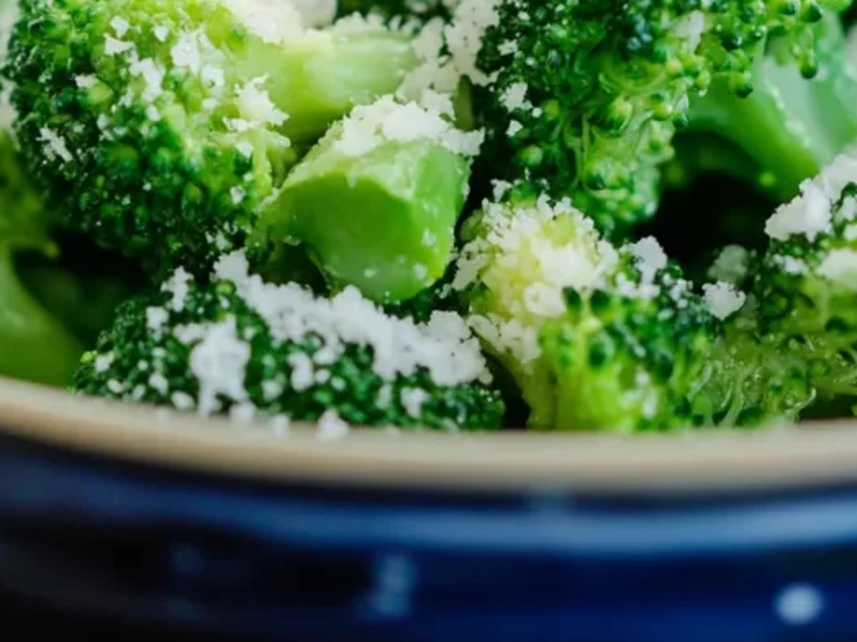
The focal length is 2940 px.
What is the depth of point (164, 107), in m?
0.282
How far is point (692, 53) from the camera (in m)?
0.282
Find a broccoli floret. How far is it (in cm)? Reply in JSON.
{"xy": [292, 356], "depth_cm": 26.1}
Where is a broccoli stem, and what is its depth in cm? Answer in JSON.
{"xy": [376, 213], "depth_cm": 27.2}
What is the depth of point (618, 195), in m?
0.284
